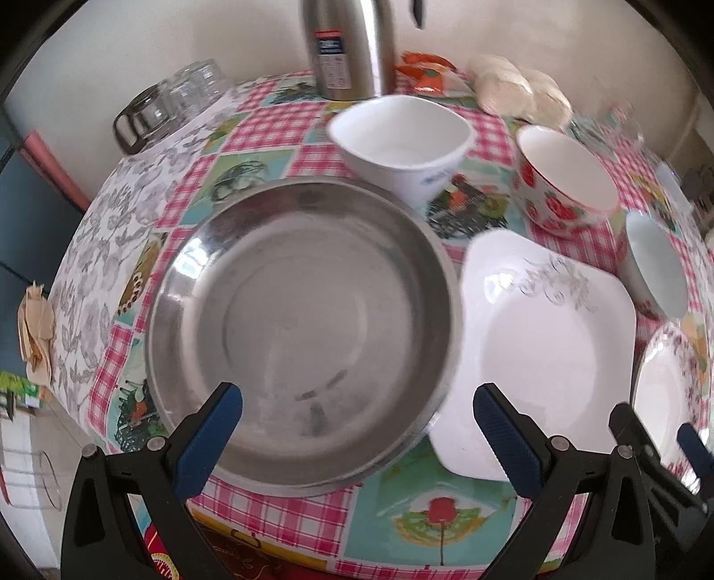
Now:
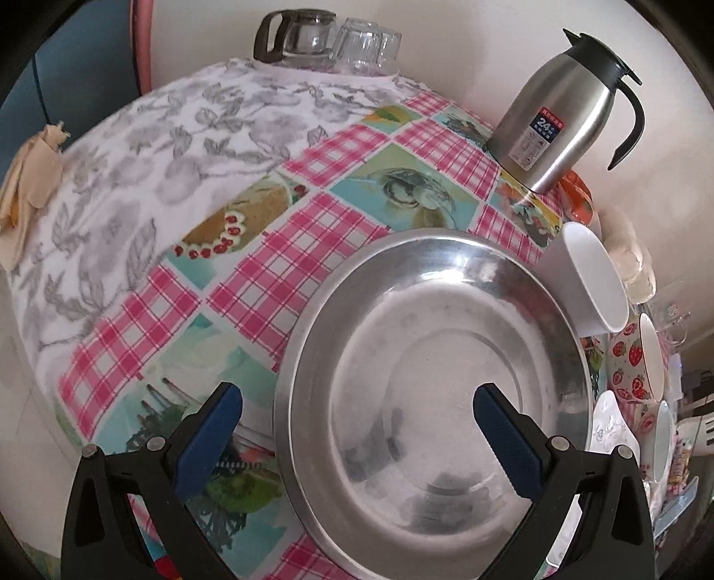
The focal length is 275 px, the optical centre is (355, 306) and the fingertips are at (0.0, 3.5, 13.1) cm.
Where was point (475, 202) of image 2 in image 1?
[289, 152]
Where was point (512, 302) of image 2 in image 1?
[317, 211]
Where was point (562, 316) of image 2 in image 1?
[365, 193]
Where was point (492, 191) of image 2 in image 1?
[310, 130]
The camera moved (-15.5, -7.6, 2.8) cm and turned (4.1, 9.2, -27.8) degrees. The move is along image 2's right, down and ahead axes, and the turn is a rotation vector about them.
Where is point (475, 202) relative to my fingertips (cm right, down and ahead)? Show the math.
In image 1: (289, 152)
Lens distortion: too large to triangulate
Depth by eye ≈ 24.9 cm
Right of the camera ≈ 12.3 cm
Down from the camera ≈ -10.7 cm
From the fingertips = (right, down, depth) − fingertips = (12.3, -10.7, 24.9) − (0.0, 3.5, 13.1) = (12.3, -14.2, 11.8) cm
Between the fingers? no
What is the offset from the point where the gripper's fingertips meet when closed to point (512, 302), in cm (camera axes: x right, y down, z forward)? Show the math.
In image 1: (317, 211)
Lens distortion: too large to triangulate
Depth by eye ≈ 19.4 cm
Right of the camera ≈ 12.5 cm
Down from the camera ≈ -0.4 cm
From the fingertips = (right, down, depth) − fingertips = (12.5, -0.4, 19.4) − (0.0, 3.5, 13.1) = (12.5, -3.9, 6.3) cm
Between the fingers? no
